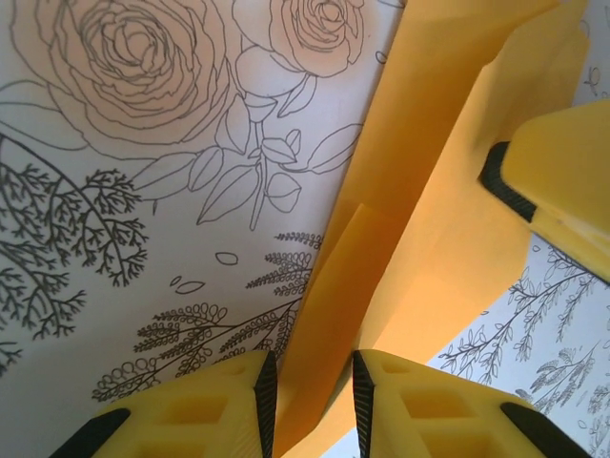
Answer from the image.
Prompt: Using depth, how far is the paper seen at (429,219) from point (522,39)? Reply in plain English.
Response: That's roughly 6.2 centimeters.

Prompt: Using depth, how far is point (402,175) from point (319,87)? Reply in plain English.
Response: That's roughly 3.2 centimeters.

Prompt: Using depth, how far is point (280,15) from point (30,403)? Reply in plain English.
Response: That's roughly 9.5 centimeters.

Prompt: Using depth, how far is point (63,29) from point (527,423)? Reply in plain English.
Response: That's roughly 10.2 centimeters.

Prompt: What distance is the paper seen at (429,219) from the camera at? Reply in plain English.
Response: Roughly 10.8 centimeters from the viewpoint.

